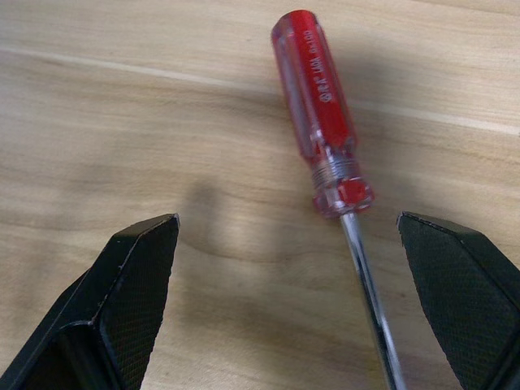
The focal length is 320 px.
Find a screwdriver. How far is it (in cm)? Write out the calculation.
Location: (322, 122)
Edge pixels: (317, 209), (372, 193)
Apparent size = sqrt((372 - 317)^2 + (209 - 193)^2) = 57 px
True size: about 2.1 cm
Distance = focal length * true size / apparent size = 320 * 2.1 / 57 = 11.8 cm
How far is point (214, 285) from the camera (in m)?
0.121
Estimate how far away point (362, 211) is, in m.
0.132
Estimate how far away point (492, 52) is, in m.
0.160
